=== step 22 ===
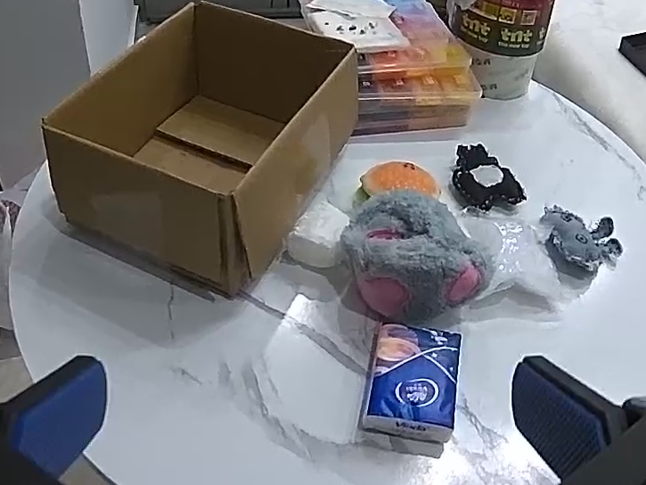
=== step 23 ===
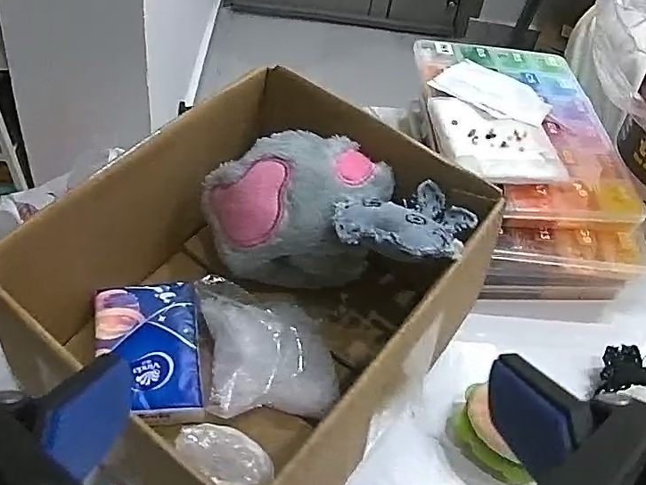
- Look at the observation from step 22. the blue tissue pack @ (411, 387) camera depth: 37.7 centimeters
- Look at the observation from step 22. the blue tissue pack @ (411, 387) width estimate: 5.4 centimeters
